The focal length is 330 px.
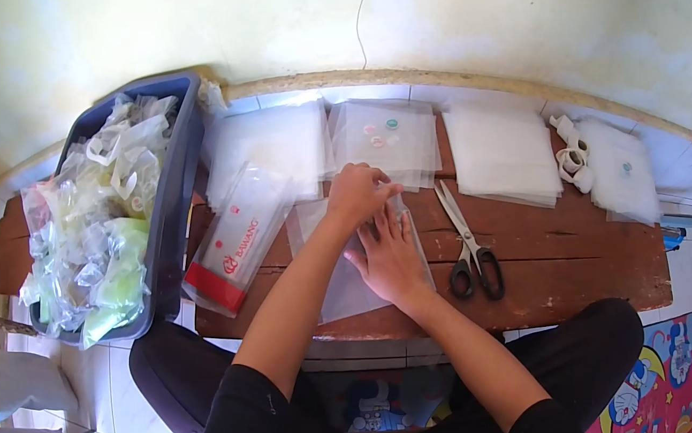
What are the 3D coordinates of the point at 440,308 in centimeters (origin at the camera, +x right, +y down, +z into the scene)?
(12.7, 12.2, 41.5)

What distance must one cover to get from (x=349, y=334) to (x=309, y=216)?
0.208 meters

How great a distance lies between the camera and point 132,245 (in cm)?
38.6

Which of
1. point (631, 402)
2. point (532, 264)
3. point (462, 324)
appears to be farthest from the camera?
point (631, 402)

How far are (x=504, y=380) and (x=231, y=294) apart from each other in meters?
0.420

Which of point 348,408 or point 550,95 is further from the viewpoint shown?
point 348,408

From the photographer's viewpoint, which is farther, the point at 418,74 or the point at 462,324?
the point at 418,74

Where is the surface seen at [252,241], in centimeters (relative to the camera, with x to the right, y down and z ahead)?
(-15.5, 3.8, 52.8)

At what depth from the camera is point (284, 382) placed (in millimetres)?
315

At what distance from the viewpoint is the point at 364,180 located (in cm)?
47.2

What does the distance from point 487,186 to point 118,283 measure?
0.604 metres

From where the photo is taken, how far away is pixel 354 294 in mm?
517

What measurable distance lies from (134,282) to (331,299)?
1.009ft

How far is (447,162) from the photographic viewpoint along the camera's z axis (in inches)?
22.50

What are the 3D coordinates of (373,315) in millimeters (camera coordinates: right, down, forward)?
(42, 151, 485)

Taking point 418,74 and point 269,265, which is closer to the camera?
point 269,265

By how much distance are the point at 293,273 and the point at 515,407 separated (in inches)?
11.95

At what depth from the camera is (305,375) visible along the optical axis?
701 millimetres

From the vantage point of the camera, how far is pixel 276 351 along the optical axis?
0.316m

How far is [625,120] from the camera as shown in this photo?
57.1cm

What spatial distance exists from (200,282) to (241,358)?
25.3 cm

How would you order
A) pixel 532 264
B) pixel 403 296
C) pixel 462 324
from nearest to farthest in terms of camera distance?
pixel 462 324
pixel 403 296
pixel 532 264

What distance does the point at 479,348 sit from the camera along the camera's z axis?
0.350 metres
